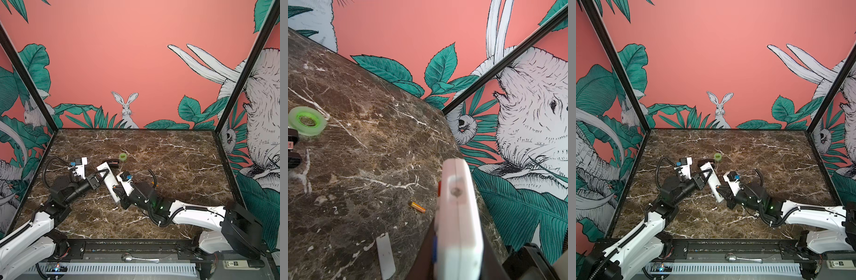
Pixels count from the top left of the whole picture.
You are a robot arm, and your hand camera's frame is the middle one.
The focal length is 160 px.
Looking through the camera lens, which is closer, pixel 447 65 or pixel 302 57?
pixel 302 57

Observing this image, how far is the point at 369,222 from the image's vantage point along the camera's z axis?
0.306 m

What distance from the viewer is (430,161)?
0.545 m

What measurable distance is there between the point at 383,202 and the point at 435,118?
49.9 cm

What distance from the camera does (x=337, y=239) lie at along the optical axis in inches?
10.30

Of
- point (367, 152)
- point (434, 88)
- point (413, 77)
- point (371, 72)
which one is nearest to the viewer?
point (367, 152)

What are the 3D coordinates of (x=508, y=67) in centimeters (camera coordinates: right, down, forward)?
(42.8, -36.3, 76.6)

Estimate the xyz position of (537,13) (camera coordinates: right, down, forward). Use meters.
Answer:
(0.480, -0.521, 0.603)

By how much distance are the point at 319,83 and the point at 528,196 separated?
812mm

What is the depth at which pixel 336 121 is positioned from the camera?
36.4 cm

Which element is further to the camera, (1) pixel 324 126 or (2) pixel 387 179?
(2) pixel 387 179

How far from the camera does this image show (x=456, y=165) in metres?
0.082

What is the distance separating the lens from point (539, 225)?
61.1cm

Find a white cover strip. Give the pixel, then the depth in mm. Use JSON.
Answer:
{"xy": [385, 254], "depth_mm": 290}

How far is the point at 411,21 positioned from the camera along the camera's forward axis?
0.508m

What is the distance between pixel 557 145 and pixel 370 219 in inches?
28.54

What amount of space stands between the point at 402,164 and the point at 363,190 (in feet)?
0.420

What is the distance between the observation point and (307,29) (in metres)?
0.450
